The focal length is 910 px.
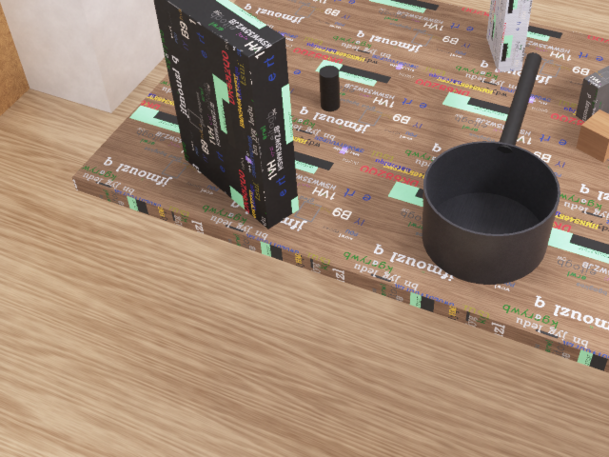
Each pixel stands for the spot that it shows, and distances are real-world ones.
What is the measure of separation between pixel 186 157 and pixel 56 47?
1.537m

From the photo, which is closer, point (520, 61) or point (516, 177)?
point (516, 177)

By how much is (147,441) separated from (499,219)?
1116 millimetres

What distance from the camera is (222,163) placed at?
4.088 ft

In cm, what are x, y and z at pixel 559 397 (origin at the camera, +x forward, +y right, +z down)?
(204.6, 57.4, 38.1)

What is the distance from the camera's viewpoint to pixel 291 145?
1173 millimetres

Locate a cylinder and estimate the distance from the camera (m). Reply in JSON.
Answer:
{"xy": [329, 88], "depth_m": 1.371}

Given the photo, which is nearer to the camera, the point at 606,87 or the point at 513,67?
the point at 606,87

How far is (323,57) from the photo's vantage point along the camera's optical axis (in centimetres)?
149.9

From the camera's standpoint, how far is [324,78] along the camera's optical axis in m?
1.359

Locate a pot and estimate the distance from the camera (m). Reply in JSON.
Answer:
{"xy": [491, 202], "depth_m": 1.251}

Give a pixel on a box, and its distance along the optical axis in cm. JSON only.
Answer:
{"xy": [232, 102], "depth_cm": 112.2}

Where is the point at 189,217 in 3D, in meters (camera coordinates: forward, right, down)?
(1.269, -0.160, -0.015)

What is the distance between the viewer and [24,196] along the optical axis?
257.5 cm

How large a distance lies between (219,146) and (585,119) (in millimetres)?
552

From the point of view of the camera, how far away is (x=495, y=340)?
7.088ft

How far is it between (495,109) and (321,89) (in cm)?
26.8

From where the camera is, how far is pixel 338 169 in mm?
1316

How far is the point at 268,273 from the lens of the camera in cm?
233.6

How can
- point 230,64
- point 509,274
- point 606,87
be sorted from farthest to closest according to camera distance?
1. point 606,87
2. point 509,274
3. point 230,64
